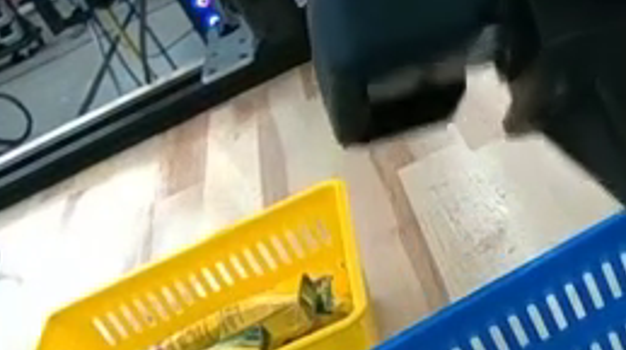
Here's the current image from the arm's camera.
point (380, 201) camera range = 17.7 in
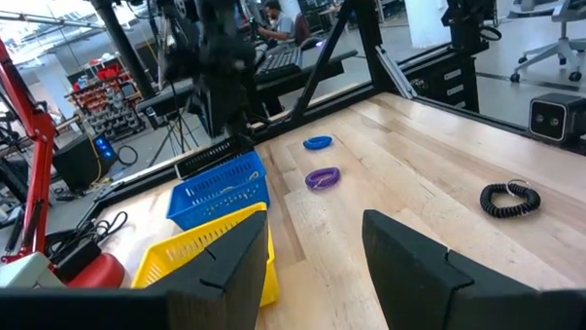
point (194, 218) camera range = 17.3 in
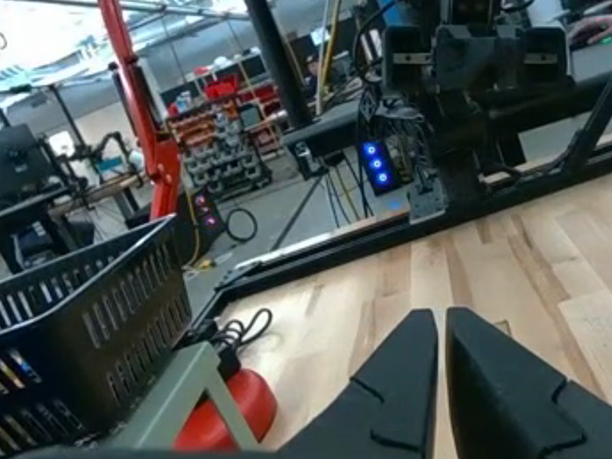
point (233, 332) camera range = 27.1 in
